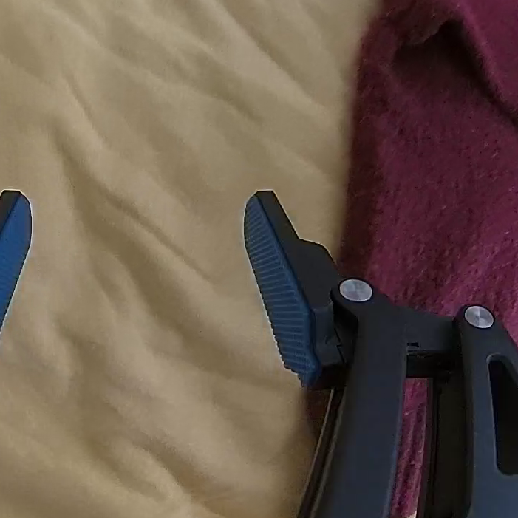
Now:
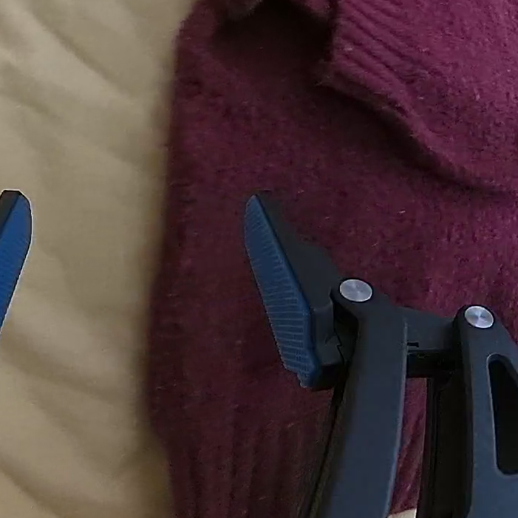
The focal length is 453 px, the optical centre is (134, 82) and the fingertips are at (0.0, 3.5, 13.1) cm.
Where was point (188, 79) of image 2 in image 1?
[377, 97]
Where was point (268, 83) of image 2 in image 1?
[433, 107]
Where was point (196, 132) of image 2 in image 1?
[384, 148]
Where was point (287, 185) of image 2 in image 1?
[436, 201]
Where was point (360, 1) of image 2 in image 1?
[504, 43]
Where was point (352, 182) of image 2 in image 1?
[478, 202]
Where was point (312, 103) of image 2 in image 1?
[458, 128]
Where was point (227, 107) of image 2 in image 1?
[402, 126]
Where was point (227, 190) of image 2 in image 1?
[400, 202]
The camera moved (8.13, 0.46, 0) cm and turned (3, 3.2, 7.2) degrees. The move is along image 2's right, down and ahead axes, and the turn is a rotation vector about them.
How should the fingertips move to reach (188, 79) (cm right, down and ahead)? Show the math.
Match in image 1: (377, 97)
Lens distortion: too large to triangulate
Estimated depth ≈ 20.2 cm
Right of the camera = (x - centre x) · depth / focal length = (188 - 134) · 20.2 / 453 = 2.4 cm
Down from the camera = (y - centre y) · depth / focal length = (79 - 82) · 20.2 / 453 = -0.1 cm
From the fingertips = (right, down, depth) - fingertips = (2.4, -0.1, 20.2) - (0.0, 3.5, 13.1) = (2.4, -3.6, 7.1) cm
Between the fingers? no
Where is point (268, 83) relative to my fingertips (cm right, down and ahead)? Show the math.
Match in image 1: (433, 107)
Lens distortion: too large to triangulate
Estimated depth ≈ 21.0 cm
Right of the camera ≈ 6.4 cm
Down from the camera ≈ 0.0 cm
From the fingertips = (right, down, depth) - fingertips = (6.4, 0.0, 21.0) - (0.0, 3.5, 13.1) = (6.4, -3.5, 7.9) cm
Between the fingers? no
